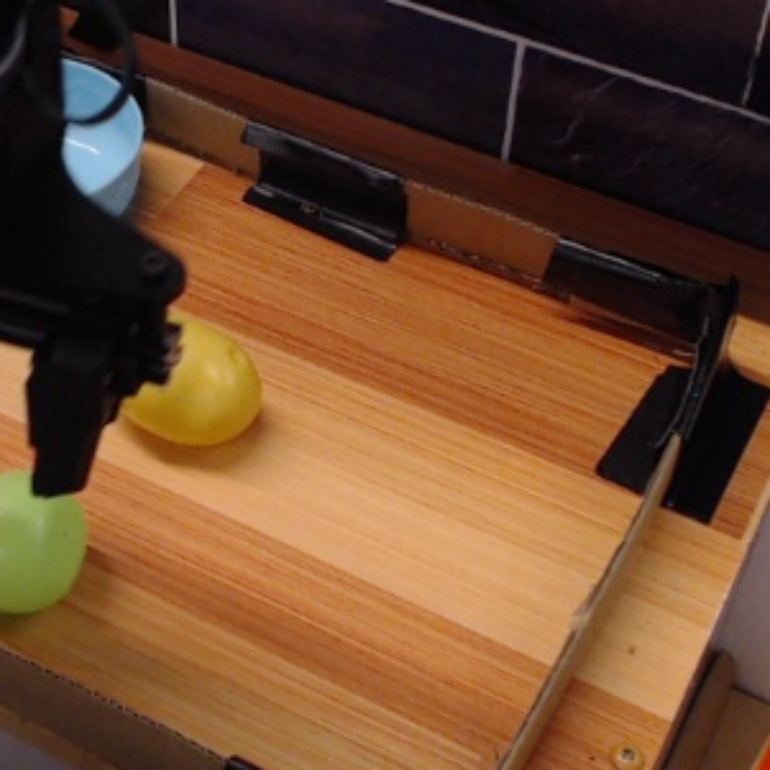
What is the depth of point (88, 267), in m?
0.297
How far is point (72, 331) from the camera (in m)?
0.305
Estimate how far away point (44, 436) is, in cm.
32.3
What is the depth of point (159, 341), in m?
0.309
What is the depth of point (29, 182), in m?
0.312
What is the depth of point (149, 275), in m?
0.297
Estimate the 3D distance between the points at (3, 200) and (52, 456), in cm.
5.9
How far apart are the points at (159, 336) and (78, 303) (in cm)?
1.7
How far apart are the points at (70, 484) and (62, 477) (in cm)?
0.3
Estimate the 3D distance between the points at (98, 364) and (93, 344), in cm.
0.4
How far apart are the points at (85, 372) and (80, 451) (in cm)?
2.7
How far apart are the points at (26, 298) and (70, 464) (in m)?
0.038
